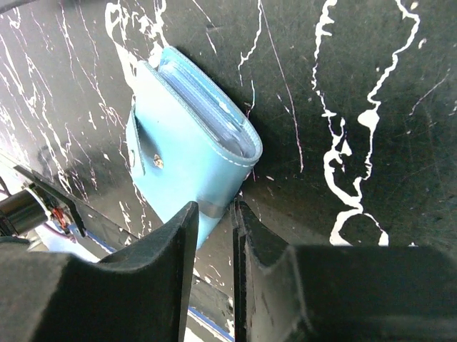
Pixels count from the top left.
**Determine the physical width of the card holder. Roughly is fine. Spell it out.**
Seventy-four millimetres

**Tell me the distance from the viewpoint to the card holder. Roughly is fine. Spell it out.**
One hundred thirty-one millimetres

